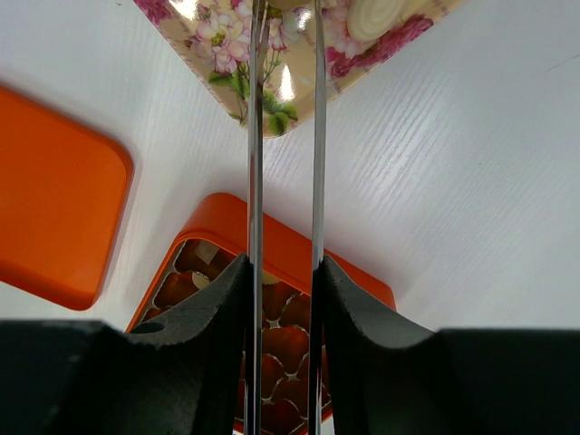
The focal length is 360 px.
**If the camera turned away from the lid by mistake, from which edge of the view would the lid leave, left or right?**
Left.

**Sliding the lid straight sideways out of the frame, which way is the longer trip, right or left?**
Right.

